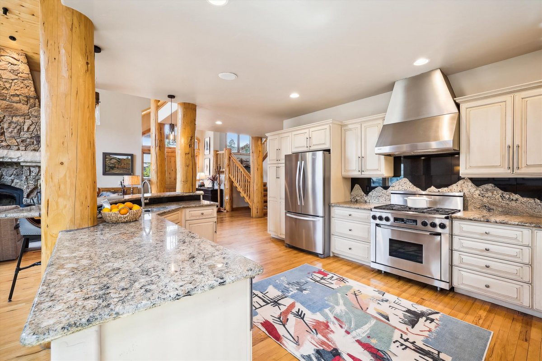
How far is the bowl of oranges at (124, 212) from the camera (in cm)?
208.2
